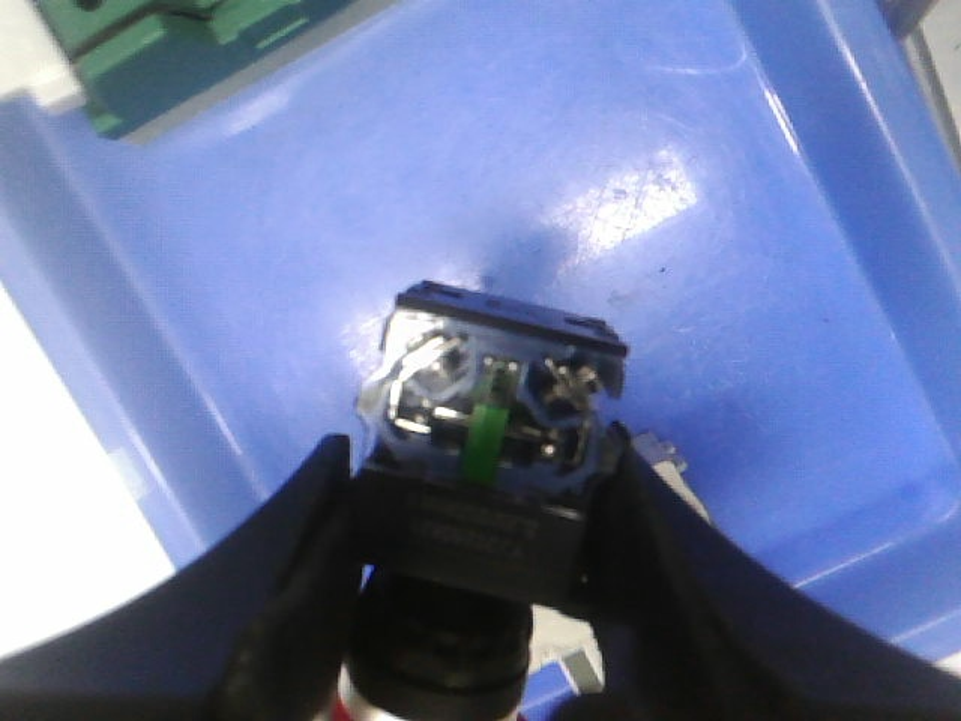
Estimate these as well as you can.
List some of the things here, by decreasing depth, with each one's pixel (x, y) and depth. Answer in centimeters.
- blue plastic bin: [763, 197], 23.8 cm
- beige plastic part: [556, 636], 22.5 cm
- green plastic object: [137, 62], 20.3 cm
- beige plastic part: [33, 63], 20.1 cm
- green plastic object: [490, 416], 10.7 cm

